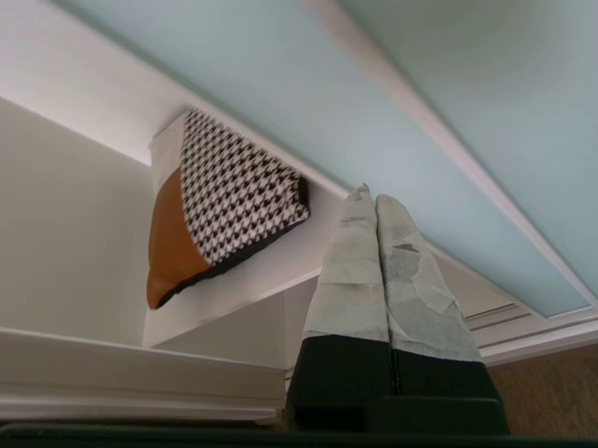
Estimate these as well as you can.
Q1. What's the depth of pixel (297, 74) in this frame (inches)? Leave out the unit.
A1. 9.1

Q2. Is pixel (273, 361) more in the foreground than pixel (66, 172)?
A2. No.

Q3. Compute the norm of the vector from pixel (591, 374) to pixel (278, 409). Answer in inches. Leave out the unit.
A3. 31.8

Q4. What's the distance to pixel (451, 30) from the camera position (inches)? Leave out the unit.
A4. 7.3

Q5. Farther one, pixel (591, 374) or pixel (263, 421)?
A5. pixel (263, 421)

